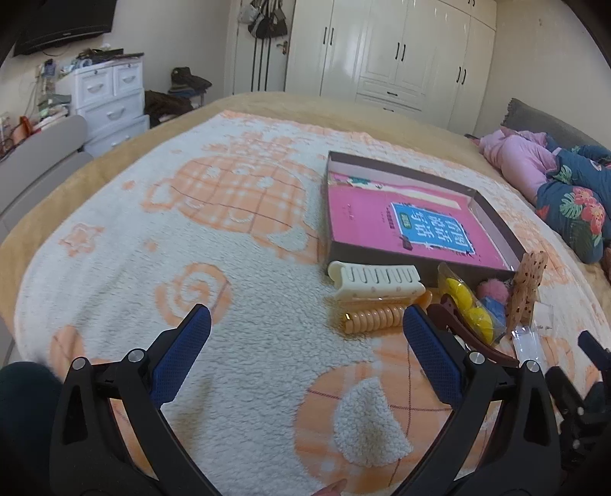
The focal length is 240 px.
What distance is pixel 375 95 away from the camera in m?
2.18

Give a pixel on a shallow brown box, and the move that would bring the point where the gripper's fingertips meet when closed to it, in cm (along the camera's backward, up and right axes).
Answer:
(492, 213), offset (-18.5, 8.7, 33.1)

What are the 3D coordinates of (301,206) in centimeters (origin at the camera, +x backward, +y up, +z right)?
(-29.1, 4.6, -0.5)

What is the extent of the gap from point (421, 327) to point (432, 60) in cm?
300.5

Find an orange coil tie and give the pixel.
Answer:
(372, 318)

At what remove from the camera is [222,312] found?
161 mm

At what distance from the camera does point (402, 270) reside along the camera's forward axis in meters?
0.17

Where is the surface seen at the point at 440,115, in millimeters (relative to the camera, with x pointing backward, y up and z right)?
(-2159, 1516, 1603)

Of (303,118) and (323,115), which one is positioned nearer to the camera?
(303,118)

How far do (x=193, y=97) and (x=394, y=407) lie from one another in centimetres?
244.4

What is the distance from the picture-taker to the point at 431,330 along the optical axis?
83 mm

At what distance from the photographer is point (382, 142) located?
0.57 m

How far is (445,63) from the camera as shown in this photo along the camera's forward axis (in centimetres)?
172.4

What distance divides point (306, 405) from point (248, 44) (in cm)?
356.3

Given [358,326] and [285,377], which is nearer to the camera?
[285,377]

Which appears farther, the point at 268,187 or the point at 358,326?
the point at 268,187

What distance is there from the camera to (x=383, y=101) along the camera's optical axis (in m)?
2.21

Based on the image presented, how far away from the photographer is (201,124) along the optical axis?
0.52 metres

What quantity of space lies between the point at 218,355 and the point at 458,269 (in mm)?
220
